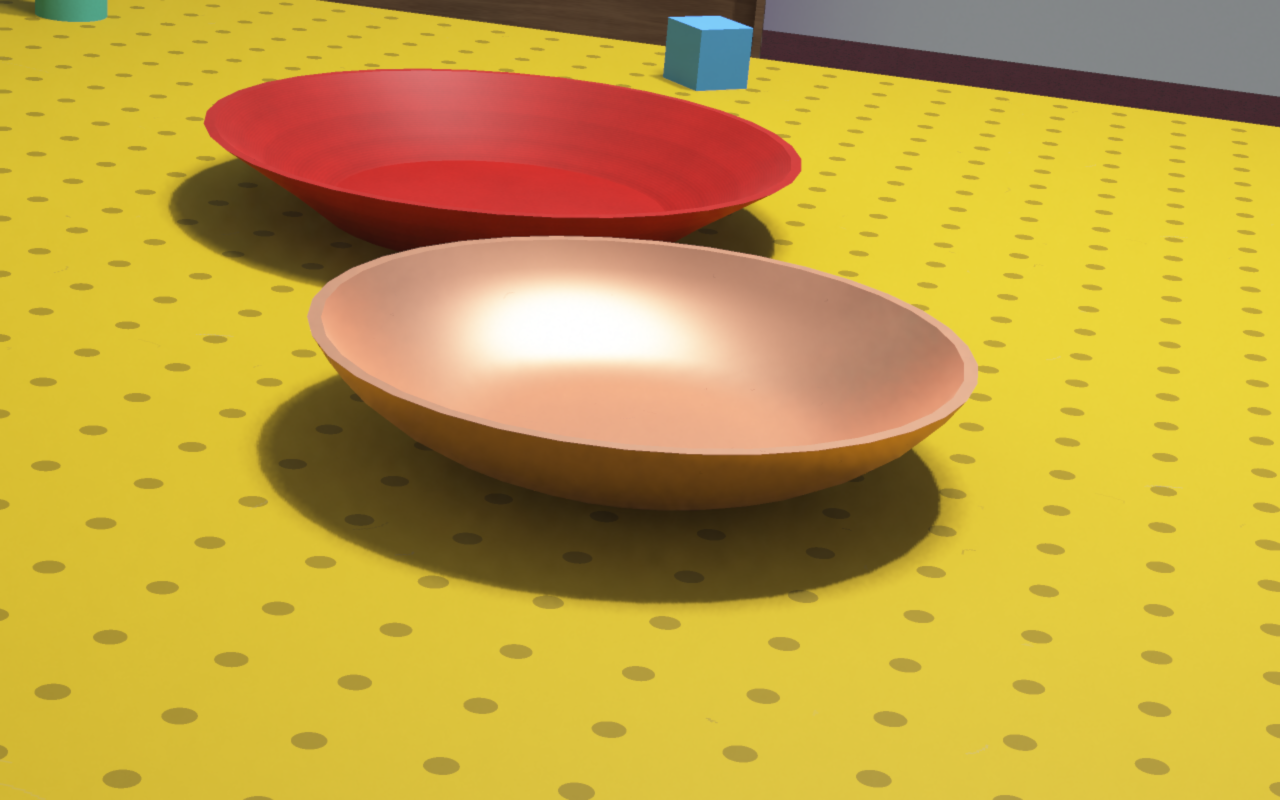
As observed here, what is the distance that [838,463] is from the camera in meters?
0.469

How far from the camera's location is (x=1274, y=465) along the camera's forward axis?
1.828 feet

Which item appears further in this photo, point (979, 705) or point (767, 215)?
point (767, 215)

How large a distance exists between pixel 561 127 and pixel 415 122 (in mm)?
47

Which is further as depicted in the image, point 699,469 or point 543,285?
point 543,285

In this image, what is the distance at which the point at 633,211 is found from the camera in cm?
70.5

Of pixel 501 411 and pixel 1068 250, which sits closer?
pixel 501 411

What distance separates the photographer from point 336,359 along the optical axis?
485 mm

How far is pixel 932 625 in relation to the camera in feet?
1.493

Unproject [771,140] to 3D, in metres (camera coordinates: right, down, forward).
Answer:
(0.040, -0.079, 0.719)

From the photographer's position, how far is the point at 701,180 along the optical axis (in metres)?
0.720

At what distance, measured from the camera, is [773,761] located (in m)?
0.398

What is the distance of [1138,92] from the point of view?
4.979 metres

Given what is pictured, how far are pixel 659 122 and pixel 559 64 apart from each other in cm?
17.0

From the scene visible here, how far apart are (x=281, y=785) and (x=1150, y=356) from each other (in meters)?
0.326

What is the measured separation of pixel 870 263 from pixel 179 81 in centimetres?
27.8

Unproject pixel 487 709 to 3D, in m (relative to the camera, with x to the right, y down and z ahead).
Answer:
(-0.026, 0.053, 0.406)
